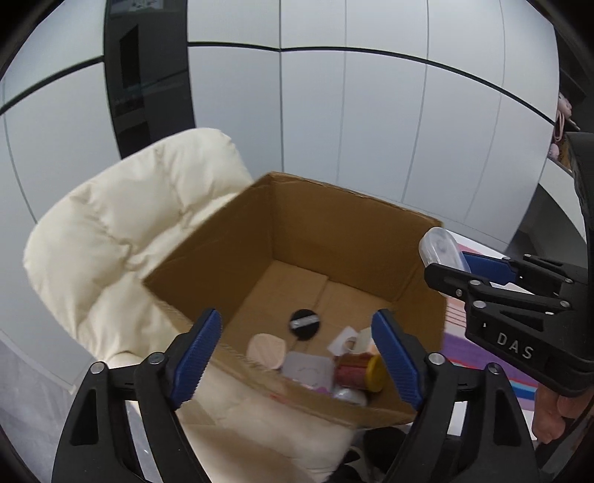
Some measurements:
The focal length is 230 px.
<question>how far away is the spot at pixel (415, 255) from the camera in this shot
Answer in m. Digits only.</question>
<answer>0.338</answer>
<question>Can you tell how far the spot at pixel (374, 355) is from the camera in m? Digits only.</question>
<answer>0.277</answer>
<question>Range to the spot at pixel (351, 155) in m? Digits only.</question>
<answer>1.339</answer>
